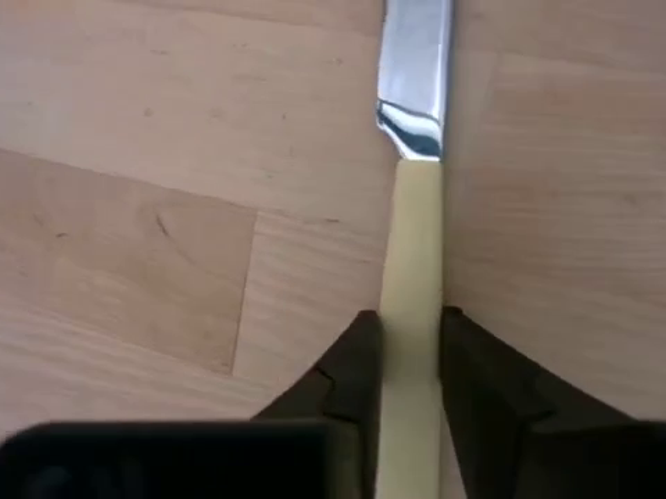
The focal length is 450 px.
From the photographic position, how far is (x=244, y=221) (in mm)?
86

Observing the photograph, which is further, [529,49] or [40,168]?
[40,168]

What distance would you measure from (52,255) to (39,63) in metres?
0.04

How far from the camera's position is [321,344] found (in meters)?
0.09

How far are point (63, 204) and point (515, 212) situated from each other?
0.09 meters

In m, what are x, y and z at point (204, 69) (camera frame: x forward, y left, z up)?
(0.084, 0.023, 0.033)

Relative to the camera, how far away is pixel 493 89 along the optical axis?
0.07m

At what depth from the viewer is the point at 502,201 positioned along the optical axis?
75mm

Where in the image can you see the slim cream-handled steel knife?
(412, 208)

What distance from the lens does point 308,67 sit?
7.9cm

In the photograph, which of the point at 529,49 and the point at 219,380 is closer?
the point at 529,49

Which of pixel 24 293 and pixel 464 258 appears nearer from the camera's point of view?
pixel 464 258

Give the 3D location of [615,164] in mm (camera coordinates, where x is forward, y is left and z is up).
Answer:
(69, -46, 14)

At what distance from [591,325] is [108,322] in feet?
0.31

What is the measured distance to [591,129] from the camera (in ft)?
0.23

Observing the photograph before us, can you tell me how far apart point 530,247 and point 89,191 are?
85mm

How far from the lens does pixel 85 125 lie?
9.1cm

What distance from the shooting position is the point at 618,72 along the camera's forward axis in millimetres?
67
